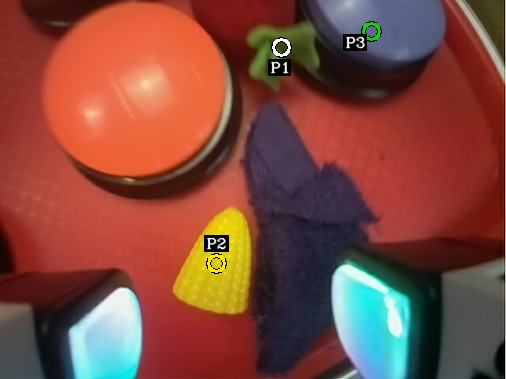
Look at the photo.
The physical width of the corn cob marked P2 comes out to 1.1 inches.
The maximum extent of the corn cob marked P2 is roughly 1.5 inches.
